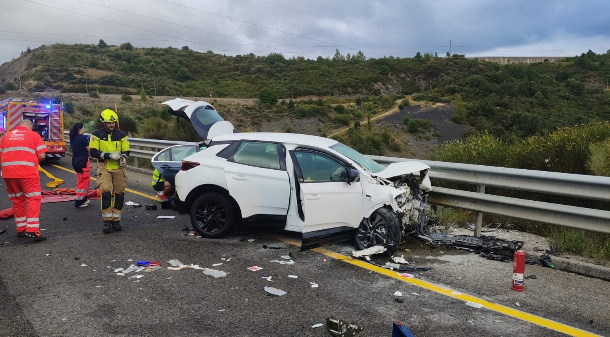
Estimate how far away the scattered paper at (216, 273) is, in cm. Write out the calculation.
Edge pixels: (202, 271), (226, 275)
True size ≈ 27.3 cm
Size in pixels = √((226 - 202)² + (275 - 271)²) = 24 px
Focal length ≈ 460 px
Distance = focal length · true size / size in pixels = 460 · 27.3 / 24 = 523.2 cm
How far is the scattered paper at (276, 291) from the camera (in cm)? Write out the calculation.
Edge pixels: (263, 288), (286, 294)
True size ≈ 23.2 cm
Size in pixels = √((286 - 263)² + (294 - 288)²) = 24 px
Distance = focal length · true size / size in pixels = 460 · 23.2 / 24 = 444.7 cm
